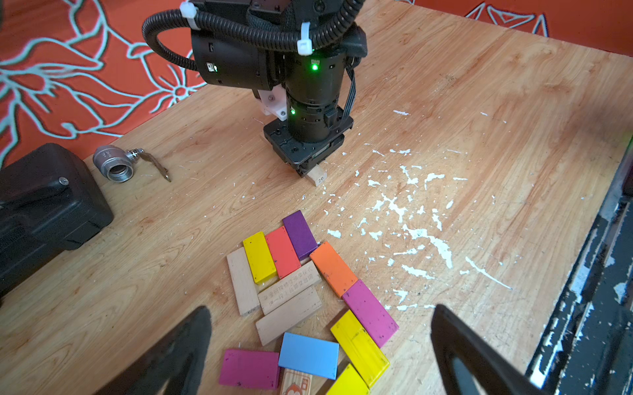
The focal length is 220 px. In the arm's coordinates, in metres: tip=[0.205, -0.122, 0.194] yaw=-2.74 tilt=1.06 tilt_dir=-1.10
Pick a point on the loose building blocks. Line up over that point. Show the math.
Loose building blocks: at (289, 319)
Where the gripper would land: (340, 335)
Error right in the picture: about -0.056 m
Error up in the picture: about 0.014 m
Picture right, in the arm's axes = (cos(yaw), sin(yaw)) = (cos(-2.74), sin(-2.74)) = (-0.920, -0.391)
Picture up, in the arm's axes = (-sin(yaw), cos(yaw)) = (0.391, -0.920)
Move = error right * picture right + error up * picture up = -0.056 * (-0.920, -0.391) + 0.014 * (0.391, -0.920) = (0.057, 0.009) m
Target = tip + move = (0.205, -0.122) + (0.057, 0.009) = (0.262, -0.113) m
Distance to move = sqrt(0.057^2 + 0.009^2) = 0.058 m
Lined up already (within 0.02 m)? 0.058 >= 0.02, so no
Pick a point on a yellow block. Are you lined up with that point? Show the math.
Yellow block: at (260, 255)
Where the gripper would land: (340, 335)
Error right in the picture: about -0.101 m
Error up in the picture: about 0.084 m
Picture right, in the arm's axes = (cos(yaw), sin(yaw)) = (cos(-2.74), sin(-2.74)) = (-0.920, -0.391)
Picture up, in the arm's axes = (-sin(yaw), cos(yaw)) = (0.391, -0.920)
Move = error right * picture right + error up * picture up = -0.101 * (-0.920, -0.391) + 0.084 * (0.391, -0.920) = (0.126, -0.038) m
Target = tip + move = (0.205, -0.122) + (0.126, -0.038) = (0.331, -0.160) m
Distance to move = sqrt(0.126^2 + (-0.038)^2) = 0.132 m
Lined up (within 0.02 m)? 0.132 >= 0.02, so no
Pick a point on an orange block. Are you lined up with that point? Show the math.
Orange block: at (332, 268)
Where the gripper would land: (340, 335)
Error right in the picture: about -0.006 m
Error up in the picture: about 0.067 m
Picture right, in the arm's axes = (cos(yaw), sin(yaw)) = (cos(-2.74), sin(-2.74)) = (-0.920, -0.391)
Picture up, in the arm's axes = (-sin(yaw), cos(yaw)) = (0.391, -0.920)
Move = error right * picture right + error up * picture up = -0.006 * (-0.920, -0.391) + 0.067 * (0.391, -0.920) = (0.032, -0.059) m
Target = tip + move = (0.205, -0.122) + (0.032, -0.059) = (0.237, -0.181) m
Distance to move = sqrt(0.032^2 + (-0.059)^2) = 0.067 m
Lined up (within 0.02 m)? 0.067 >= 0.02, so no
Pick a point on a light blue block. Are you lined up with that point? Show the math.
Light blue block: at (309, 356)
Where the gripper would land: (340, 335)
Error right in the picture: about -0.033 m
Error up in the picture: about -0.017 m
Picture right, in the arm's axes = (cos(yaw), sin(yaw)) = (cos(-2.74), sin(-2.74)) = (-0.920, -0.391)
Picture up, in the arm's axes = (-sin(yaw), cos(yaw)) = (0.391, -0.920)
Move = error right * picture right + error up * picture up = -0.033 * (-0.920, -0.391) + (-0.017) * (0.391, -0.920) = (0.024, 0.029) m
Target = tip + move = (0.205, -0.122) + (0.024, 0.029) = (0.229, -0.093) m
Distance to move = sqrt(0.024^2 + 0.029^2) = 0.038 m
Lined up (within 0.02 m)? 0.038 >= 0.02, so no
